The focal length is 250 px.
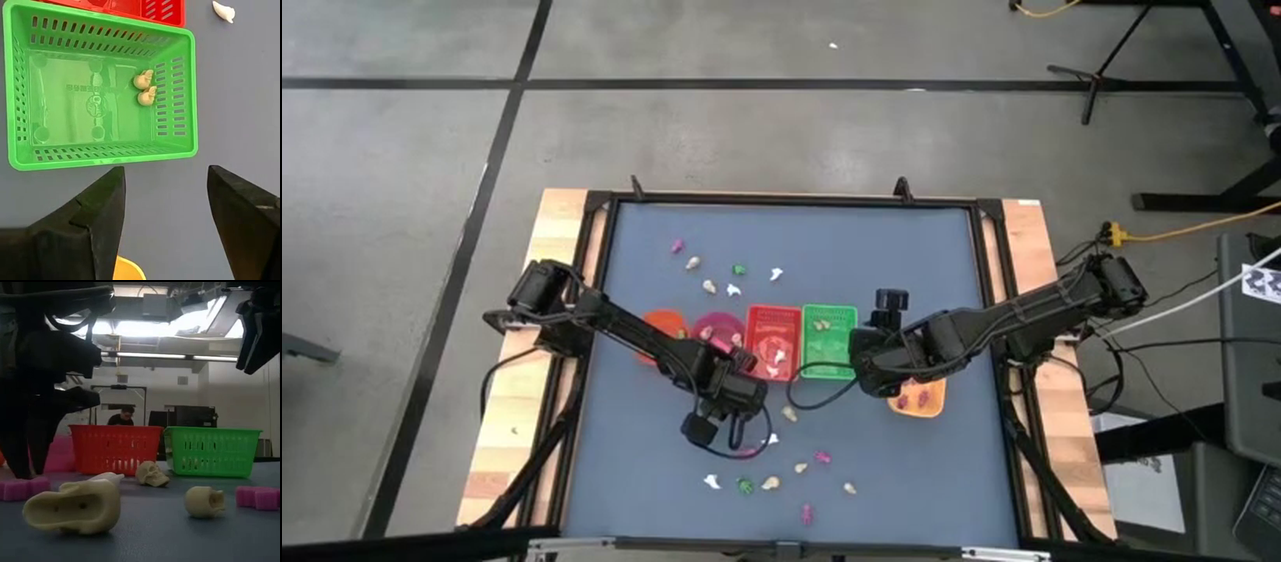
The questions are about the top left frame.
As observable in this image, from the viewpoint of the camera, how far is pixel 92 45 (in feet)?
0.744

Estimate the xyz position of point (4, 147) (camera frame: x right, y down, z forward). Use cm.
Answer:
(-11.3, 0.6, 20.9)

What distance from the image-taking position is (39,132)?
0.721ft

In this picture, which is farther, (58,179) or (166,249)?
(166,249)

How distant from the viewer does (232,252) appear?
8.4cm

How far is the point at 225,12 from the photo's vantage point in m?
0.311

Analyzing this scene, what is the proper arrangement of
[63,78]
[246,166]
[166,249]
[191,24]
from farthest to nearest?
[246,166] → [191,24] → [166,249] → [63,78]

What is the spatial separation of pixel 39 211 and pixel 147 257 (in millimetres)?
123

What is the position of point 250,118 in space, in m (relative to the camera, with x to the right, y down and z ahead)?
(0.149, -0.029, 0.339)

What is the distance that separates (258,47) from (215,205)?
0.324m

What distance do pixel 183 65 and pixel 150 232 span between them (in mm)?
174

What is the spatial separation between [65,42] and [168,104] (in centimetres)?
11.0

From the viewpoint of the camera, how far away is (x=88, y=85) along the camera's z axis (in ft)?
0.787

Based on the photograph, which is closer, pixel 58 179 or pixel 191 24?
pixel 58 179

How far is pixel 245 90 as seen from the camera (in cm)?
33.5

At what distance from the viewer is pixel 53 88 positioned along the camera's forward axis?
0.226m

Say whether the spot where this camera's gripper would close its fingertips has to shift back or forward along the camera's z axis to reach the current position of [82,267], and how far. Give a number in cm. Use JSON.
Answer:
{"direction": "back", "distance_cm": 5.5}

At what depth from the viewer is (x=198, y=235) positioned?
297 mm

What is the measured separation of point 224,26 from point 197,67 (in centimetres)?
7.3

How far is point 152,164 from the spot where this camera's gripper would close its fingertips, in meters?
0.162

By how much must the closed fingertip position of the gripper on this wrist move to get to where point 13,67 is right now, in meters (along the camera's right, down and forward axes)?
(-0.094, -0.066, 0.056)

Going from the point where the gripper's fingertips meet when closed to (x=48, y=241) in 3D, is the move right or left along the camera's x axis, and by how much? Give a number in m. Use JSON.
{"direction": "left", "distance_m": 0.025}

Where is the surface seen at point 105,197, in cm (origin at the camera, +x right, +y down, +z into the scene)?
(-1.0, 1.7, 7.5)

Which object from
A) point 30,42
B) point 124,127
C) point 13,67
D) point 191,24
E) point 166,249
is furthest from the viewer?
point 191,24

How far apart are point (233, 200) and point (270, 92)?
0.328 m

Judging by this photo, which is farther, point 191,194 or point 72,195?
point 191,194

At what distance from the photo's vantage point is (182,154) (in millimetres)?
219
